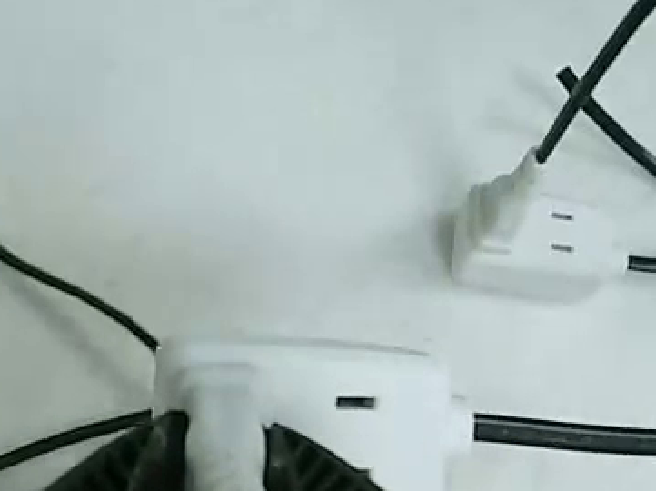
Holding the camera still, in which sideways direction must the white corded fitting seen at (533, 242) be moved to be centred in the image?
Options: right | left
left
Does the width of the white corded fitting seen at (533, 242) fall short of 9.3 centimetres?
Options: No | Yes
Yes
